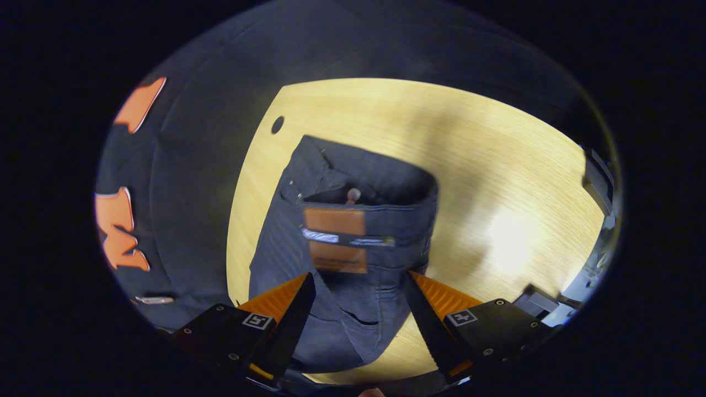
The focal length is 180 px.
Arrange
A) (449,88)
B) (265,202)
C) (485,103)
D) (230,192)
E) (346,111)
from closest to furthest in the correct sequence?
(485,103)
(449,88)
(346,111)
(265,202)
(230,192)

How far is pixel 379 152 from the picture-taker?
0.221m

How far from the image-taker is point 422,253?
163 mm

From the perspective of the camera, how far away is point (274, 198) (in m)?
0.328

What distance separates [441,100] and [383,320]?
325 mm

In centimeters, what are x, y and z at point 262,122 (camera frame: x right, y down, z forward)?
(-28.3, -28.3, 44.0)

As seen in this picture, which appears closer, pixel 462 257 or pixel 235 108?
pixel 462 257

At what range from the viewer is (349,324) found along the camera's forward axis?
0.644 ft

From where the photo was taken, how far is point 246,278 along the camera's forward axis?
1.410ft

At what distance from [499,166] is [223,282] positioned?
1.035 m

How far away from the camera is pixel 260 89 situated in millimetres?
371

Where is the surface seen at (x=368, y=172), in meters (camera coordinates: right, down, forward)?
(0.018, -0.043, 0.219)

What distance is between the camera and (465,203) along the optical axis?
160 mm

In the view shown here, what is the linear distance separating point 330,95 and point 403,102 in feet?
0.545

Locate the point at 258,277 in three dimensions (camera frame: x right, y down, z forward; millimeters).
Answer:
(-238, 212, 358)

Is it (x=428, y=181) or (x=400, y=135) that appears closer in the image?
(x=428, y=181)

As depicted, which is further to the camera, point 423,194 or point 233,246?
point 233,246

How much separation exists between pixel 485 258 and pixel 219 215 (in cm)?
69.4

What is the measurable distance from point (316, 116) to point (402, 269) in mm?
322

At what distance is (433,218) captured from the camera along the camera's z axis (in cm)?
16.8

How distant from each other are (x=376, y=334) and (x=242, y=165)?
1.972 feet

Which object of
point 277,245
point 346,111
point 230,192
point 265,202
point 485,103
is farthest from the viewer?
point 230,192

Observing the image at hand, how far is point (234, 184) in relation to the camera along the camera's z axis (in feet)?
1.596
